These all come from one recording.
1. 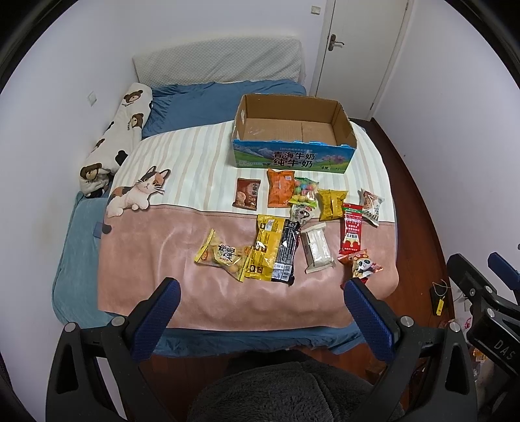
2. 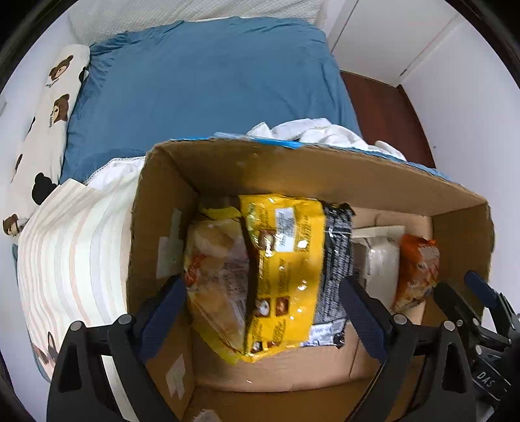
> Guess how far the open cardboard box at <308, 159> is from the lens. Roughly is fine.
11 centimeters.
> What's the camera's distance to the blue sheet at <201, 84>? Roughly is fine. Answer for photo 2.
59 centimeters.
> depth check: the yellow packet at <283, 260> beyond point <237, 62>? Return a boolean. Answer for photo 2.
False
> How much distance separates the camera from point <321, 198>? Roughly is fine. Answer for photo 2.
18 centimeters.
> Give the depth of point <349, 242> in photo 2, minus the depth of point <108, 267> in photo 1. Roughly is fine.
-26 centimeters.
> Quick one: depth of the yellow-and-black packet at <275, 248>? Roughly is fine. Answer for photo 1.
46 centimeters.
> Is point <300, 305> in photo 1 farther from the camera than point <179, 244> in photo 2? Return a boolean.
True
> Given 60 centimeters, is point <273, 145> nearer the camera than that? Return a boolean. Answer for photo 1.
True
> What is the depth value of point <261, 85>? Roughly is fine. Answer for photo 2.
60 centimeters.
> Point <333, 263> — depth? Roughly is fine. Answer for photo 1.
45 centimeters.
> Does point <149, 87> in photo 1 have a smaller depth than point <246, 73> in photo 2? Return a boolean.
False
